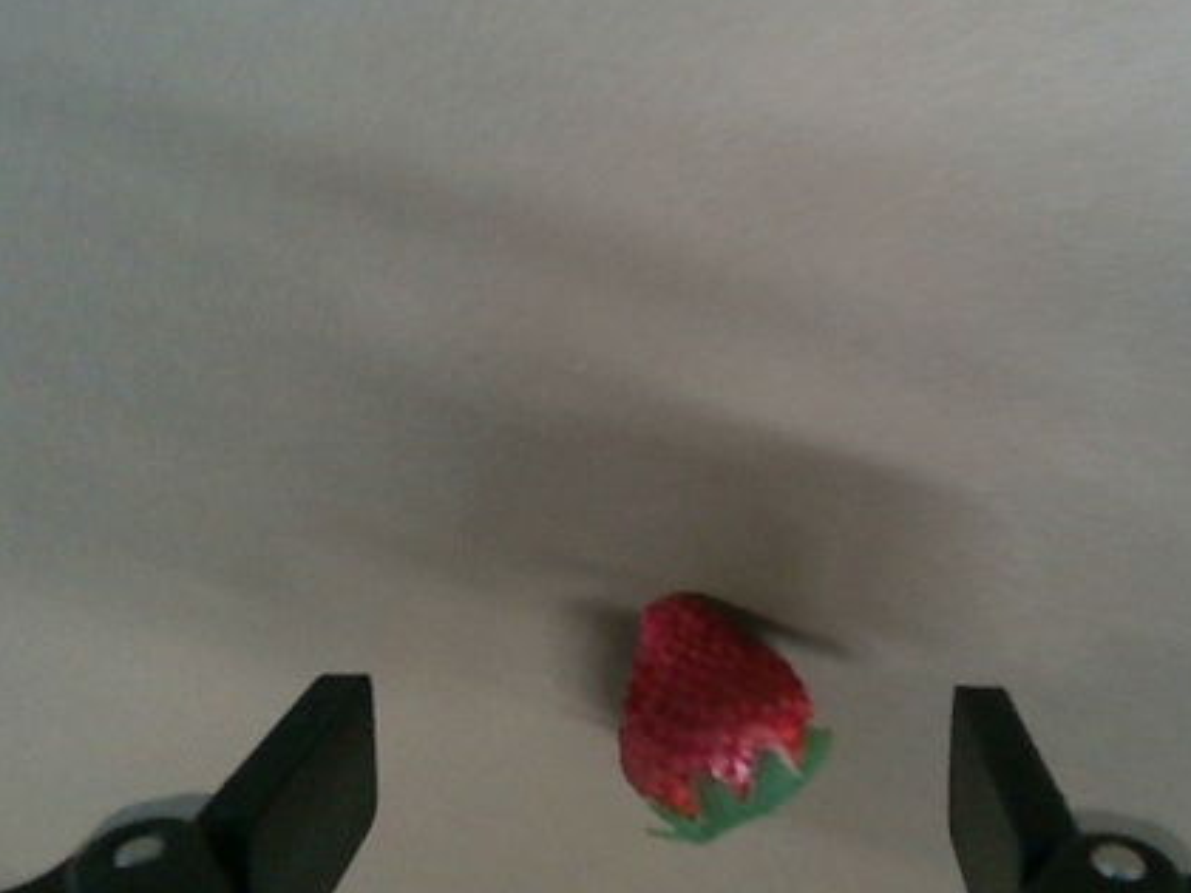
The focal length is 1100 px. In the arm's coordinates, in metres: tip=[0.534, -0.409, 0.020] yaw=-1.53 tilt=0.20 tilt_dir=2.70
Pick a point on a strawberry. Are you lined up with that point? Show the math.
Strawberry: at (718, 741)
Going straight down, the gripper lands at: (668, 734)
Error right in the image ≈ 0.008 m
Error up in the image ≈ 0.000 m
Image right, in the arm's axes = (cos(yaw), sin(yaw)) = (cos(-1.53), sin(-1.53)) = (0.041, -0.999)
Image up, in the arm's axes = (-sin(yaw), cos(yaw)) = (0.999, 0.041)
Move = error right × image right + error up × image up = 0.008 × (0.041, -0.999) + 0.000 × (0.999, 0.041) = (0.000, -0.008) m
New position = tip + move = (0.534, -0.409) + (0.000, -0.008) = (0.534, -0.417) m
Distance to move = √(0.000² + (-0.008)²) = 0.008 m
Lined up (within 0.02 m)? 0.008 < 0.02, so yes
